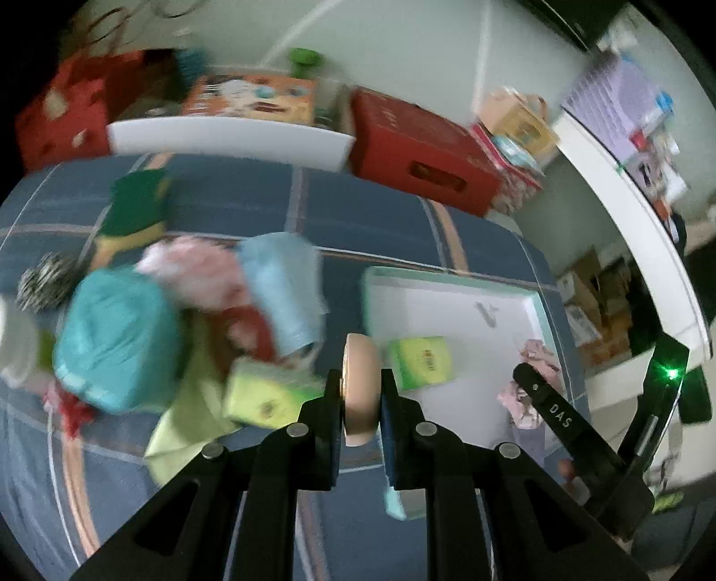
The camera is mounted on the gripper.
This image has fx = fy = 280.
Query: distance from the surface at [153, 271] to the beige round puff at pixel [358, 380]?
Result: 164 millimetres.
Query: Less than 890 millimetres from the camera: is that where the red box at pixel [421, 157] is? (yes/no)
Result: Yes.
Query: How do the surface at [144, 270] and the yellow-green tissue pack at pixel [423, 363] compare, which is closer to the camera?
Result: The surface at [144, 270].
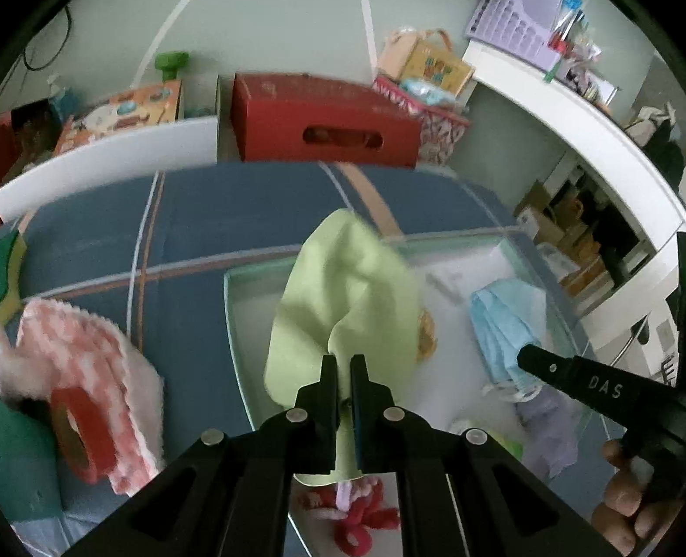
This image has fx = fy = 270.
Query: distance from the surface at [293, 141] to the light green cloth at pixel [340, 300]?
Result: 311 millimetres.
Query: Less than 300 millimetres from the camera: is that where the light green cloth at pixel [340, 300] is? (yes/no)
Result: Yes.
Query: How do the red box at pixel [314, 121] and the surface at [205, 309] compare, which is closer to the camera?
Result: The surface at [205, 309].
